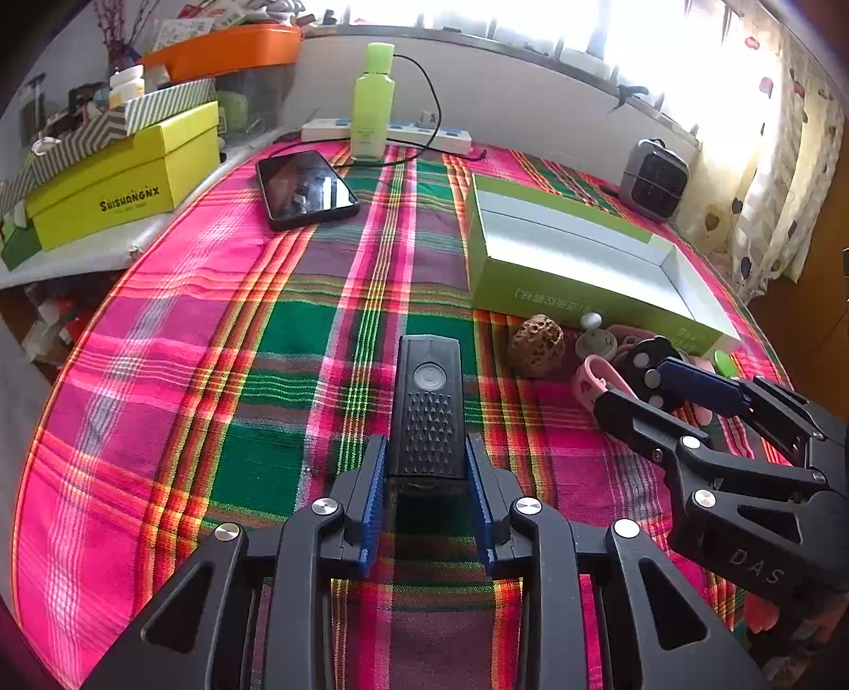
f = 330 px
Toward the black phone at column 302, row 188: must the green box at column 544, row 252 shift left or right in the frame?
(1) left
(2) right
(1) left
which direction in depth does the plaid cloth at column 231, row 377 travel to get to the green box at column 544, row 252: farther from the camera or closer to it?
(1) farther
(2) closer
(1) farther
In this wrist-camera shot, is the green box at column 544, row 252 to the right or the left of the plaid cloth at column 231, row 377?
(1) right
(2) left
(1) right
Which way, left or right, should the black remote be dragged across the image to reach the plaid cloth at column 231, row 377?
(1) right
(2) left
(2) left
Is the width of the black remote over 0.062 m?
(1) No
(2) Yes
(1) No
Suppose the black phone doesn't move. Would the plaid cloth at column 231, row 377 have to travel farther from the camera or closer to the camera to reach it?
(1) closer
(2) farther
(2) farther
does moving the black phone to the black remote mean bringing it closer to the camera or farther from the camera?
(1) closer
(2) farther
(1) closer
